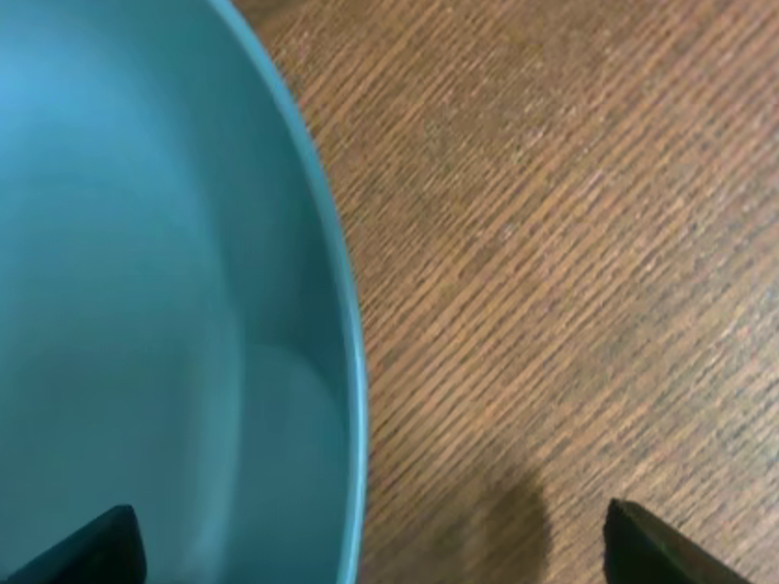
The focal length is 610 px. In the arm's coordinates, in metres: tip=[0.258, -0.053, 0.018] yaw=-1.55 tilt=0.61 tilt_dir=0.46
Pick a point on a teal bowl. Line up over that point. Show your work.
Teal bowl: pixel (69, 346)
Going straight down, the gripper lands at: (399, 504)
Gap right in the picture ≈ -0.081 m
Gap up in the picture ≈ 0.033 m
Picture right, in the arm's axes = (cos(yaw), sin(yaw)) = (cos(-1.55), sin(-1.55)) = (0.021, -1.000)
Picture up, in the arm's axes = (-sin(yaw), cos(yaw)) = (1.000, 0.021)
Move = gap right × picture right + gap up × picture up = -0.081 × (0.021, -1.000) + 0.033 × (1.000, 0.021) = (0.031, 0.082) m
Goal = tip + move = (0.258, -0.053) + (0.031, 0.082) = (0.289, 0.029) m
Length of the move = √(0.031² + 0.082²) = 0.088 m
Lined up already (within 0.02 m)? 0.088 ≥ 0.02, so no
